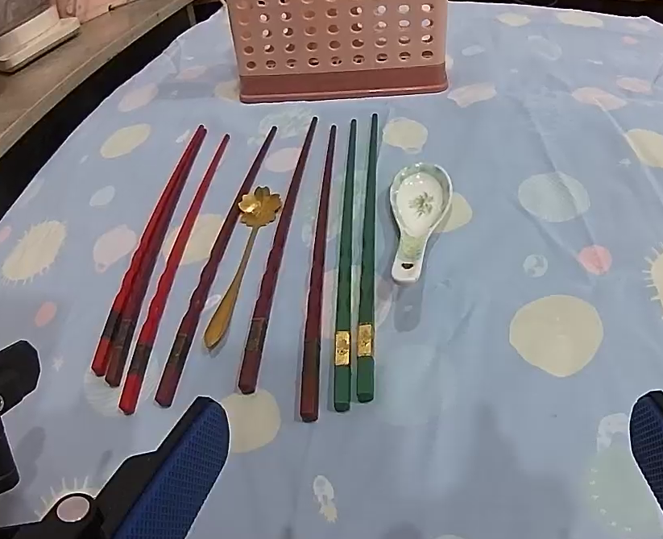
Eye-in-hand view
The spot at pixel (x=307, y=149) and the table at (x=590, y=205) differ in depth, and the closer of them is the table at (x=590, y=205).
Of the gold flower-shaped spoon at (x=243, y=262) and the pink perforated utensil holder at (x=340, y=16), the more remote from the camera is the pink perforated utensil holder.
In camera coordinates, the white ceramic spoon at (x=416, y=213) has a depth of 295 mm.
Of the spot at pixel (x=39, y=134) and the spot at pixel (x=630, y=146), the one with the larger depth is the spot at pixel (x=39, y=134).
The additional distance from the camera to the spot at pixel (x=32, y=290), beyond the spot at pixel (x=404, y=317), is 63 mm.
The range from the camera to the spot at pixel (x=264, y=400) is 226 mm.
